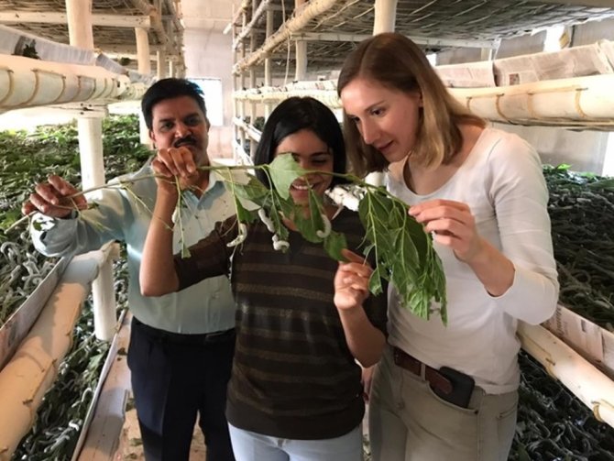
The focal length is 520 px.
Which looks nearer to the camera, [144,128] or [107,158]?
[107,158]

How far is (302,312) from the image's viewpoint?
0.93m

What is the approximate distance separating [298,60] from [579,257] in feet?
9.09

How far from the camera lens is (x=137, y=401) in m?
1.41

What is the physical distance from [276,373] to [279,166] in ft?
1.57

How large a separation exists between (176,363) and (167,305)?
16cm

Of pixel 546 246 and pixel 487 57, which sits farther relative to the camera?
pixel 487 57

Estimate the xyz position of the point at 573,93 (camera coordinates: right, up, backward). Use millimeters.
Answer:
(403, 207, -791)

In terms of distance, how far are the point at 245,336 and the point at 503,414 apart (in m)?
0.47

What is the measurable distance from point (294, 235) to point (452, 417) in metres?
0.42

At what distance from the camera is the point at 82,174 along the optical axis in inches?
84.7

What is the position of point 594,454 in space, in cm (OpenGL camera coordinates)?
(76, -60, -139)

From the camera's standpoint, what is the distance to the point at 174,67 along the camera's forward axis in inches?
353

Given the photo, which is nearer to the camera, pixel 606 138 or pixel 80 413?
pixel 80 413

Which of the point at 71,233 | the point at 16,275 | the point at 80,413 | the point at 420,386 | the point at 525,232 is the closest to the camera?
the point at 525,232

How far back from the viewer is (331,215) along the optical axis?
98cm

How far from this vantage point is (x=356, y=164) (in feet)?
3.28

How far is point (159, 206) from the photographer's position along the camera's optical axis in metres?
0.86

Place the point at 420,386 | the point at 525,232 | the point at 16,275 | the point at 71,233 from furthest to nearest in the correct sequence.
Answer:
the point at 16,275
the point at 71,233
the point at 420,386
the point at 525,232

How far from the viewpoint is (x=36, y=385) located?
3.55ft

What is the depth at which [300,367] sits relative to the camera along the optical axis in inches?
36.9

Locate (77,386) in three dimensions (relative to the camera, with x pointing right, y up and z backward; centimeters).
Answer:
(-90, -61, -204)

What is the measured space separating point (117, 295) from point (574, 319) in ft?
8.01
